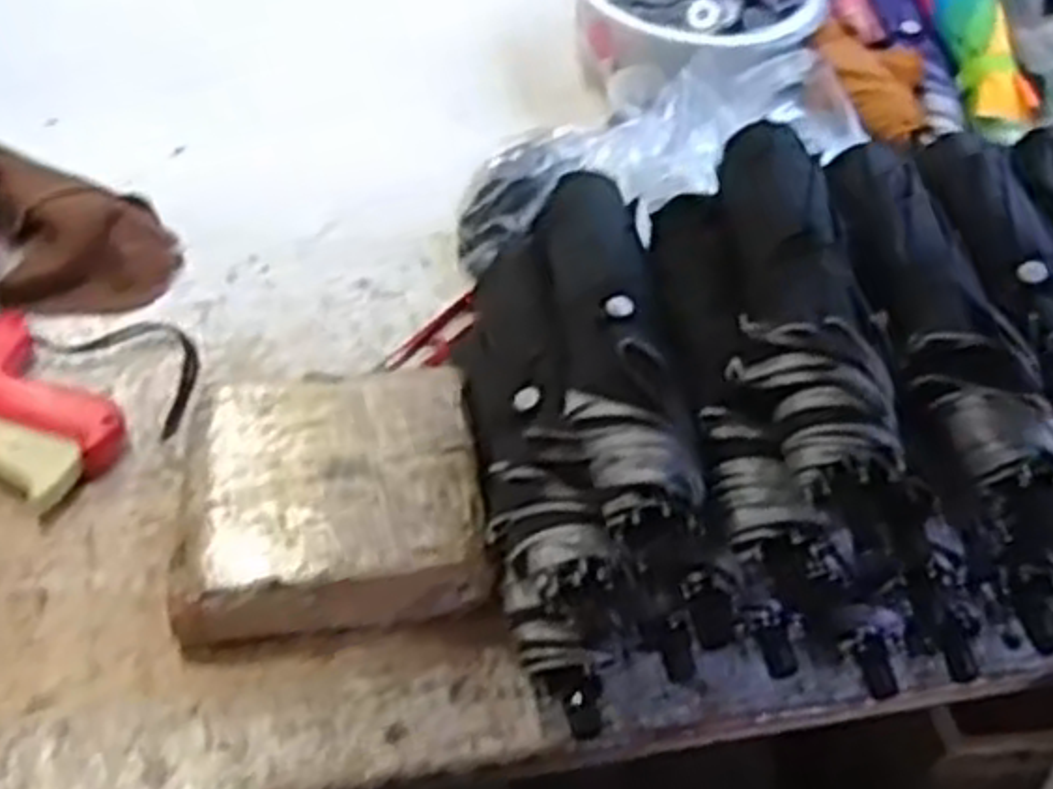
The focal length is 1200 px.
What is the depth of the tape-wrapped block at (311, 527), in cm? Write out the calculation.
Endpoints: (169, 569), (493, 571)
Actual size ≈ 15.6 cm
Size in the image = √((493 − 169)² + (571 − 569)²) = 324 px
Distance = focal length × actual size / size in the image = 1200 × 15.6 / 324 = 57.8 cm
